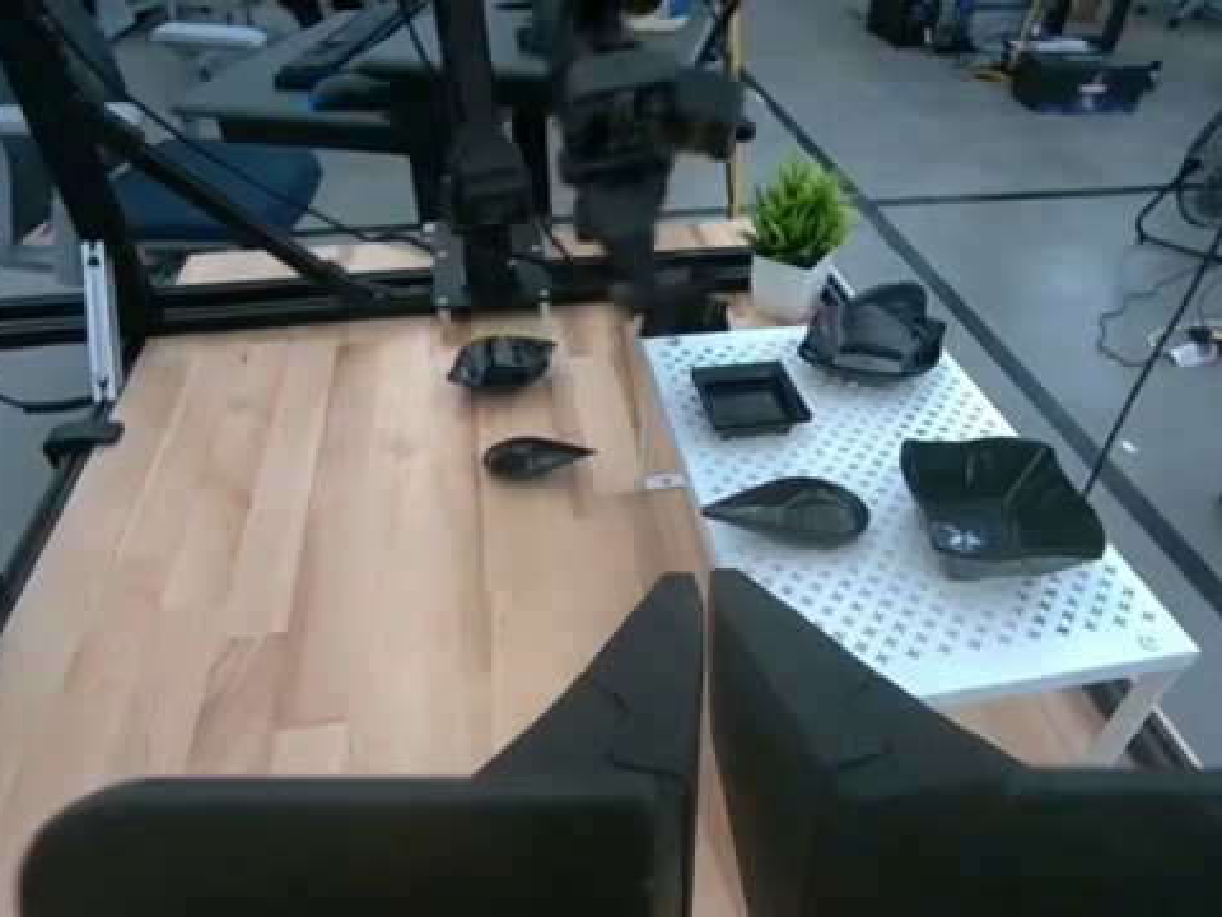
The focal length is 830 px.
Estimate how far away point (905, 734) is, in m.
0.064
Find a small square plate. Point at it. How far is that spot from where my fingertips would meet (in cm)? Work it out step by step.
Where the fingertips would meet: pixel (707, 603), depth: about 10.9 cm
Small square plate: pixel (754, 406), depth: about 52.8 cm
Ahead = object depth - fingertip depth = 52.8 - 10.9 = 41.9 cm
Right of the fingertips: about 7.1 cm
Down from the fingertips: about -5.5 cm
Distance = sqrt(ahead^2 + right^2 + down^2) = sqrt(41.9^2 + 7.1^2 + (-5.5)^2) = 42.9 cm
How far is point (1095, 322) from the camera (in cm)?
258.0
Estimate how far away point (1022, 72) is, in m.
3.944
